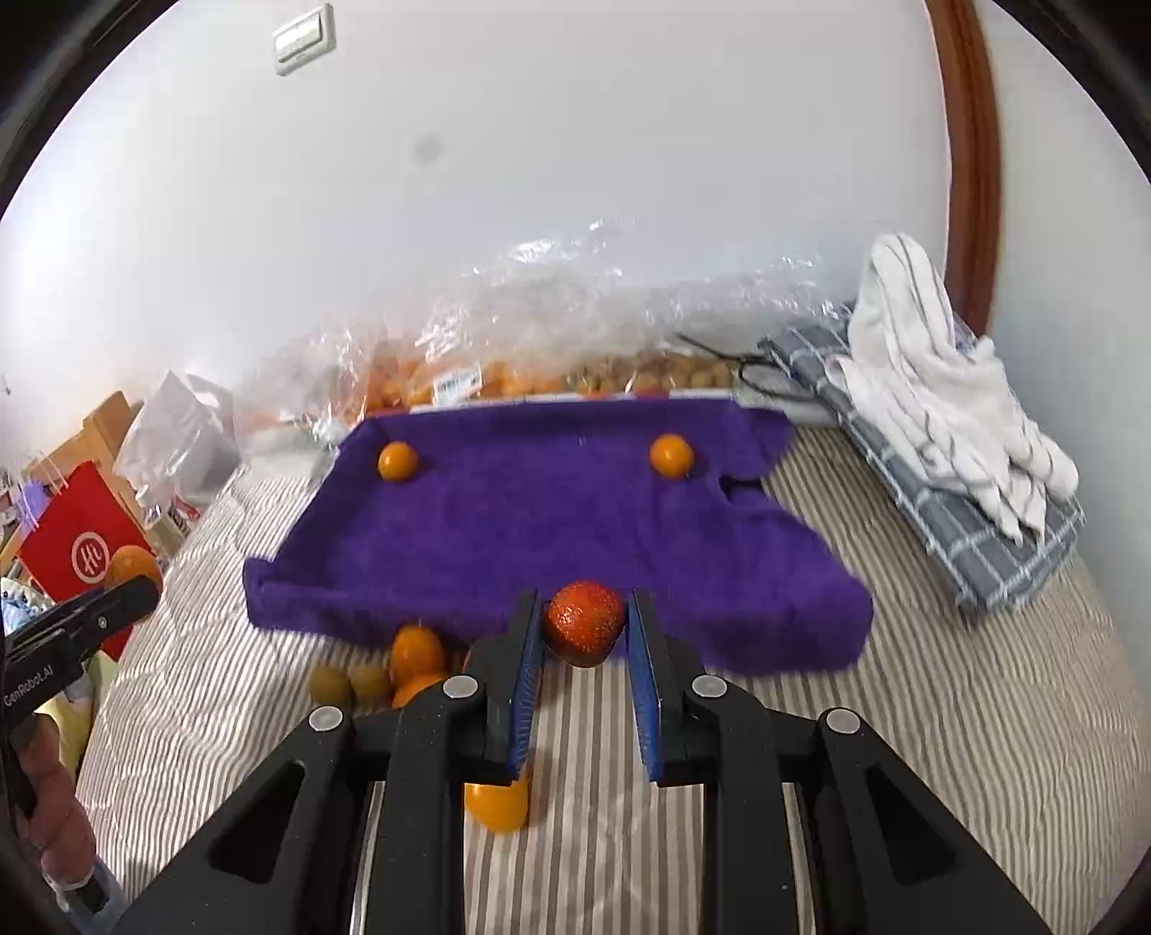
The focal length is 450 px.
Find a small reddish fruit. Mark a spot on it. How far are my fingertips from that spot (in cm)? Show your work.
Where the fingertips would meet: pixel (587, 611), depth ≈ 12.9 cm
Small reddish fruit: pixel (585, 611), depth ≈ 10.7 cm
Forward = object depth − fingertip depth = 10.7 − 12.9 = -2.2 cm
Right of the fingertips ≈ -0.1 cm
Down from the fingertips ≈ -0.6 cm
Straight-line distance = √(forward² + right² + down²) = √((-2.2)² + (-0.1)² + (-0.6)²) = 2.3 cm
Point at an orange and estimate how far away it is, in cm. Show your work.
Location: (669, 452)
Edges: (655, 440), (688, 473)
Size in pixels = √((688 − 655)² + (473 − 440)²) = 47 px
Physical size ≈ 3.3 cm
Distance = focal length × physical size / size in pixels = 450 × 3.3 / 47 = 31.6 cm
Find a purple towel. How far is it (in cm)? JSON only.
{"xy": [541, 498], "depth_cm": 32.6}
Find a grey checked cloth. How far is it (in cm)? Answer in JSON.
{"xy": [961, 534], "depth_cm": 21.3}
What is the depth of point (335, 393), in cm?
41.6
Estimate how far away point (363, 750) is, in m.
0.064
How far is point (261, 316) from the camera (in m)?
0.472
